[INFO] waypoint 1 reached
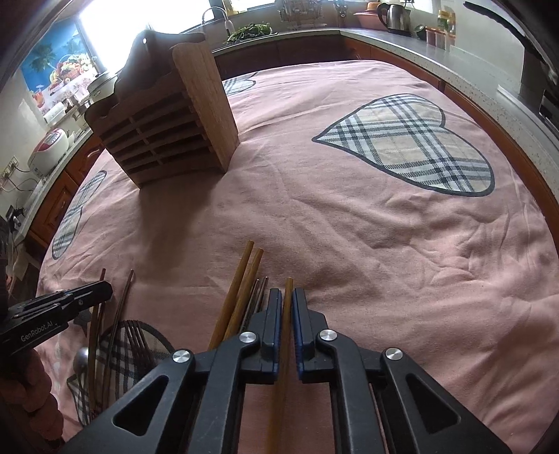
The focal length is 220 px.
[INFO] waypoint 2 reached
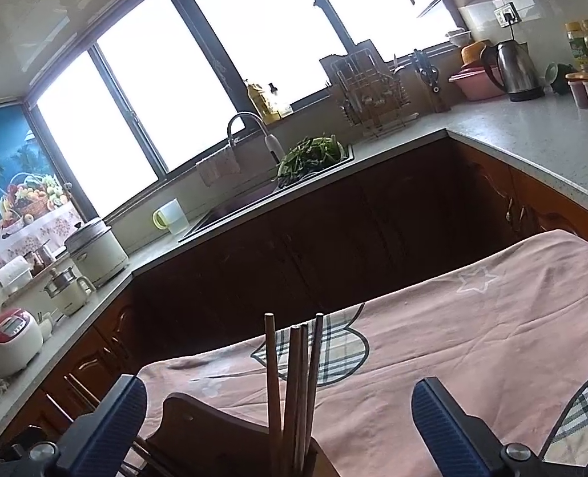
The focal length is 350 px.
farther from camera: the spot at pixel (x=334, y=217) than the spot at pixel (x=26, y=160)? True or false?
false
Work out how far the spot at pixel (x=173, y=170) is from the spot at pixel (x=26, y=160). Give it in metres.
approx. 1.087 metres
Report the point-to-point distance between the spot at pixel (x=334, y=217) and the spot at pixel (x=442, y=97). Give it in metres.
approx. 0.802 metres
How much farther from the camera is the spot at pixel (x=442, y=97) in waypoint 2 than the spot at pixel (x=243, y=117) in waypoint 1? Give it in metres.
1.156 metres
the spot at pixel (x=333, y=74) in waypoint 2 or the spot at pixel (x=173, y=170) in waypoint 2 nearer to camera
the spot at pixel (x=333, y=74) in waypoint 2
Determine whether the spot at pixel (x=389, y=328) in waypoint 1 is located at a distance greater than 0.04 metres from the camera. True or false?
true
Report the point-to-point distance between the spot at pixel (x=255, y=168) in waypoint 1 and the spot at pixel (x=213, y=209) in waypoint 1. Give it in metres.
approx. 0.057 metres
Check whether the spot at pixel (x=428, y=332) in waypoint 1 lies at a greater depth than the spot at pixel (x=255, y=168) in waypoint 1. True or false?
false
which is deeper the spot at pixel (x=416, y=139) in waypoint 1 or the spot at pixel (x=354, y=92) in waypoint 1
the spot at pixel (x=354, y=92) in waypoint 1
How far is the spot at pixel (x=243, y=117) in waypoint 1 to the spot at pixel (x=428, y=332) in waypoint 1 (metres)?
approx. 0.317 metres
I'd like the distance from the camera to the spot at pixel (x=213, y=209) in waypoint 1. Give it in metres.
approx. 0.179 metres
